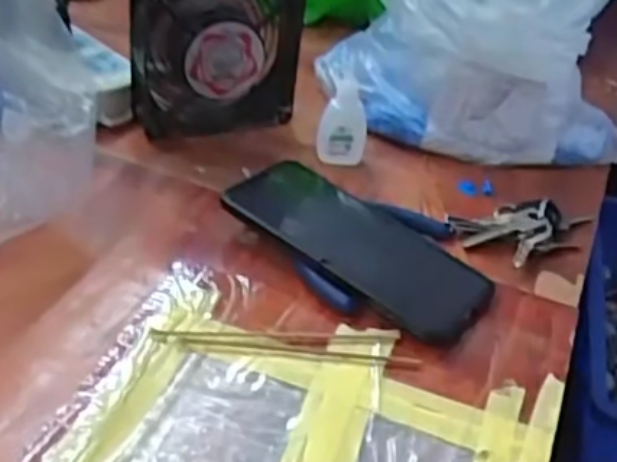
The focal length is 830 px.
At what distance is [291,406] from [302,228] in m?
0.134

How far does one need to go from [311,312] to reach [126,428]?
0.130 m

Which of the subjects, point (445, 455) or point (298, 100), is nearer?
point (445, 455)

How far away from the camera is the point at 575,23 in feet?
2.154

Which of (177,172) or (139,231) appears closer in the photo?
(139,231)

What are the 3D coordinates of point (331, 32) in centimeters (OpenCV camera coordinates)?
(2.6, -22.2, 93.5)

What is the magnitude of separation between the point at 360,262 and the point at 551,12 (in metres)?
0.253

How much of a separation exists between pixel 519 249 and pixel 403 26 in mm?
220

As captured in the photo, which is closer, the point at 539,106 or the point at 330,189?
the point at 330,189

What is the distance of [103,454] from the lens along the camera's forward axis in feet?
1.315

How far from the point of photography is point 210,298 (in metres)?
0.510

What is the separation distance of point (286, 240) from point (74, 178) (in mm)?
140

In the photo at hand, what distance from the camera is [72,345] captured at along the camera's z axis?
0.466 m

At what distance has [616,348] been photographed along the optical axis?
38.00 inches

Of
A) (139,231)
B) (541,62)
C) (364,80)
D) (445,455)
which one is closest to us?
(445,455)

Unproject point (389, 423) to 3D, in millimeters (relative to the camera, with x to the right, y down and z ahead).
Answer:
(42, 100, 431)

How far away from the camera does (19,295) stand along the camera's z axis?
51.5cm

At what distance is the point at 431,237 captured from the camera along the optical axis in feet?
1.889

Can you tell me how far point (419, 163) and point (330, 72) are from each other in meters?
0.153

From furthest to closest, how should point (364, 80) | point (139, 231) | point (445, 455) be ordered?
point (364, 80) > point (139, 231) > point (445, 455)

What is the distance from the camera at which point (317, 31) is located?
3.082 feet

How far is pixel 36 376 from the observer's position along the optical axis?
1.461 ft

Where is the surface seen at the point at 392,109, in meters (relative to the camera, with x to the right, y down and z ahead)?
(0.071, -0.103, 0.701)
